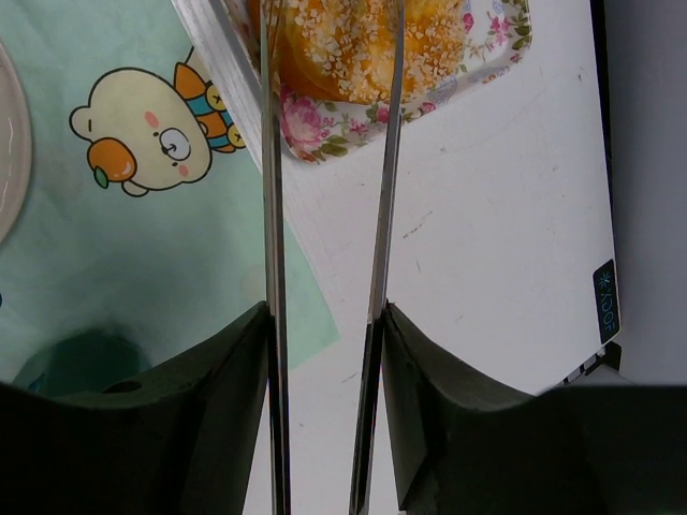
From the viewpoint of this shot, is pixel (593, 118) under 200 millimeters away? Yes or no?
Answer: No.
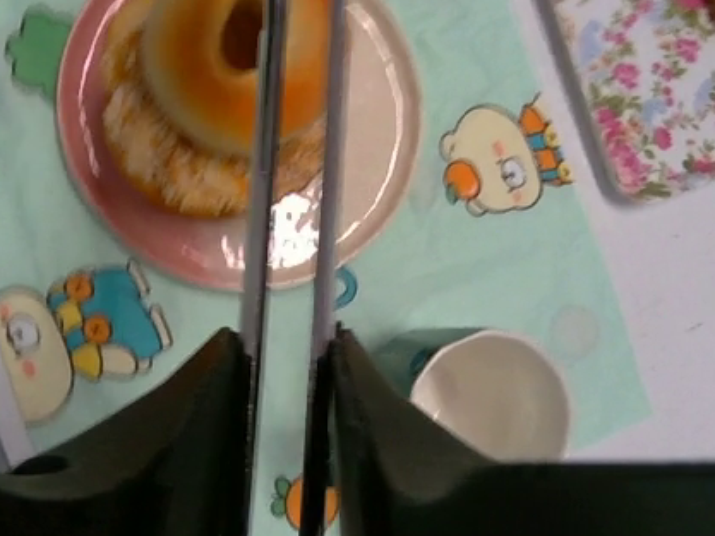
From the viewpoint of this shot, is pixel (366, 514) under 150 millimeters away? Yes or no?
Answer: Yes.
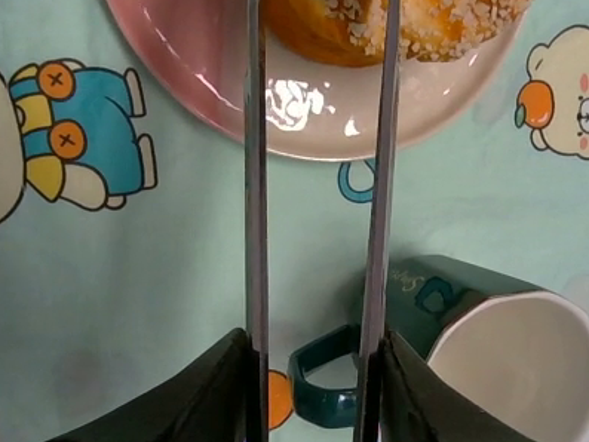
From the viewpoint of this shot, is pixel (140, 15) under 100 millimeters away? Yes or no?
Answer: No.
